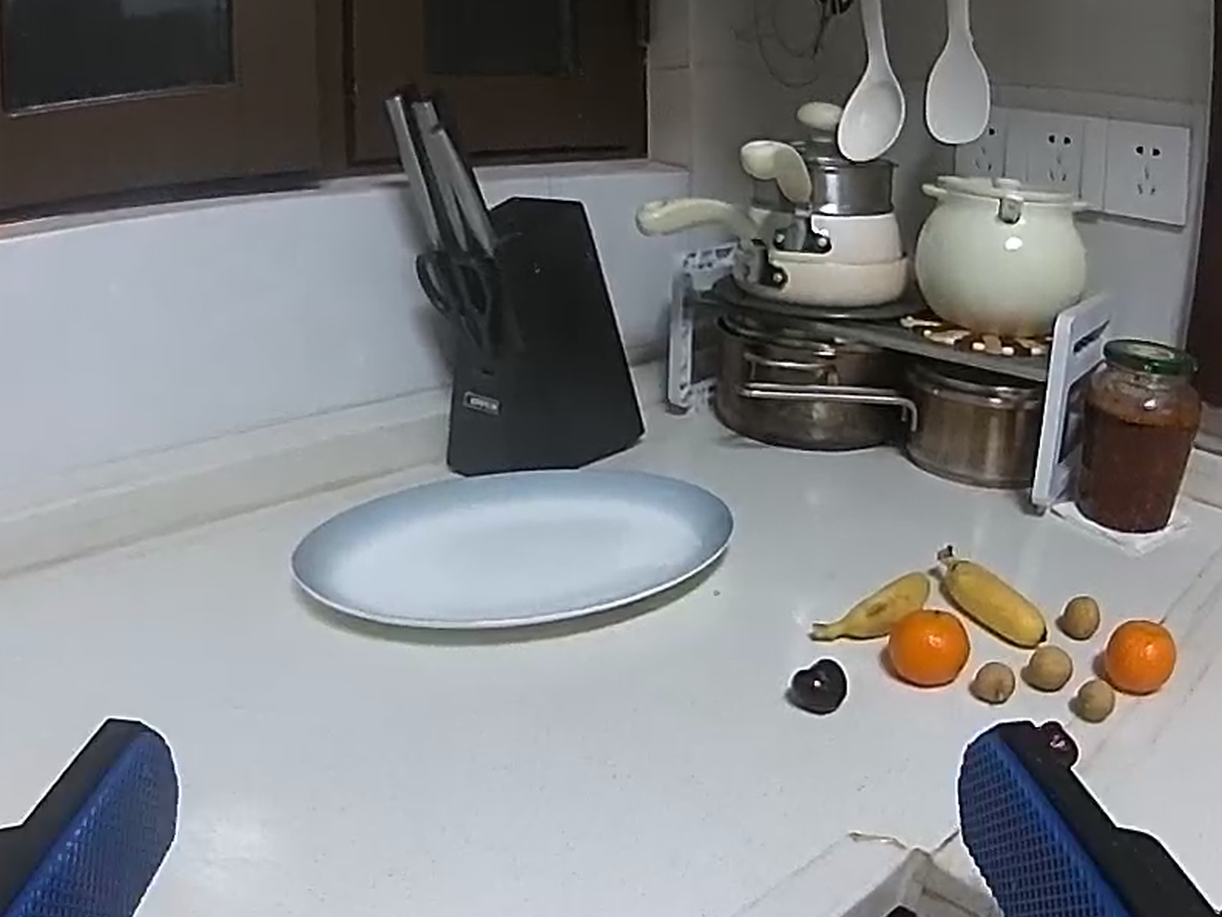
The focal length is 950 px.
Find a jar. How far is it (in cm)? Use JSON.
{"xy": [1139, 402], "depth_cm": 65.0}
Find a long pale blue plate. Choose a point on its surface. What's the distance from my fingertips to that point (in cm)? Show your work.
Where the fingertips would meet: pixel (565, 704), depth ≈ 13.1 cm
Long pale blue plate: pixel (540, 548), depth ≈ 68.2 cm
Ahead = object depth - fingertip depth = 68.2 - 13.1 = 55.1 cm
Right of the fingertips ≈ -1.9 cm
Down from the fingertips ≈ 3.1 cm
Straight-line distance = √(ahead² + right² + down²) = √(55.1² + (-1.9)² + 3.1²) = 55.2 cm
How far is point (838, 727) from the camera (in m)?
0.477
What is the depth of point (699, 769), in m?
0.449
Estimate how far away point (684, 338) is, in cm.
93.9
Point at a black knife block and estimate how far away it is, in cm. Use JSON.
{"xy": [540, 402], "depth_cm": 78.4}
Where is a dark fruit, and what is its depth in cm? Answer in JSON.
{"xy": [813, 687], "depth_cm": 48.7}
